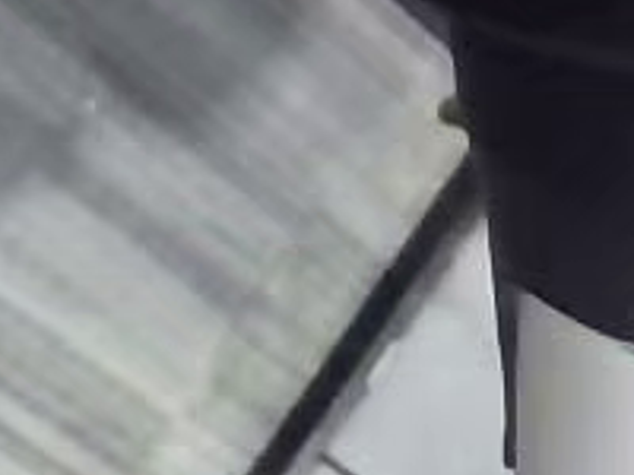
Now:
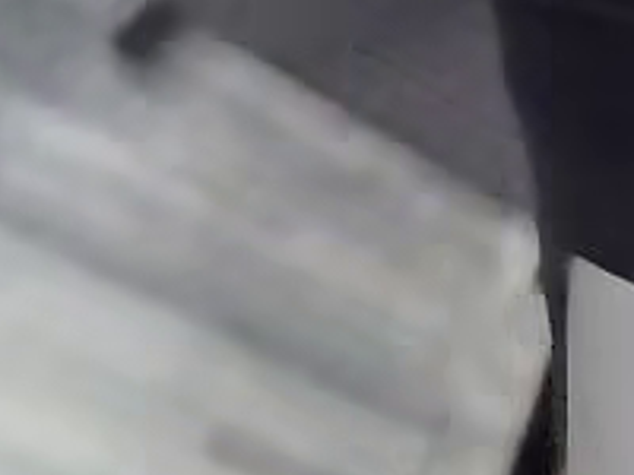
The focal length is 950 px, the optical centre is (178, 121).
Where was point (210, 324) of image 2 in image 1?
[86, 54]
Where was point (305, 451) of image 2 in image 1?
[158, 205]
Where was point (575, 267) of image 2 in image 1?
on the gripper
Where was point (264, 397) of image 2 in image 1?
[127, 140]
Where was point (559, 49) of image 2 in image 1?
on the gripper
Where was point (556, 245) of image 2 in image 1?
on the gripper
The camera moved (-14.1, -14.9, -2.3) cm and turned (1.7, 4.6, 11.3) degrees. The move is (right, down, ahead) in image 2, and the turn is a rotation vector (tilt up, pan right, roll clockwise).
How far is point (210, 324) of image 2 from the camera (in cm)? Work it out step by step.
Same point in image 1: (86, 54)
Lens distortion: small
With the camera's turn undone = (86, 54) rotated by (-1.7, -4.6, -11.3) degrees = (0, 109)
Disparity in y = 109 - 324 = -215 px
Pixels from centre = 109 - 121 = -12 px
Depth = (focal length * move down - pixels from centre * move ahead) / disparity = (950 * (-14.9) - (-12) * (-2.3)) / (-215) = (-14155 - 27.6) / (-215) = -14182.6 / (-215) = 66.0 cm
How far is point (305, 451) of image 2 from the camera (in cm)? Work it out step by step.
Same point in image 1: (158, 205)
Lens distortion: small
With the camera's turn undone = (158, 205) rotated by (-1.7, -4.6, -11.3) degrees = (102, 244)
Disparity in y = 244 - 451 = -207 px
Pixels from centre = 244 - 121 = 123 px
Depth = (focal length * move down - pixels from centre * move ahead) / disparity = (950 * (-14.9) - 123 * (-2.3)) / (-207) = (-14155 - (-282.9)) / (-207) = -13872.1 / (-207) = 67.0 cm
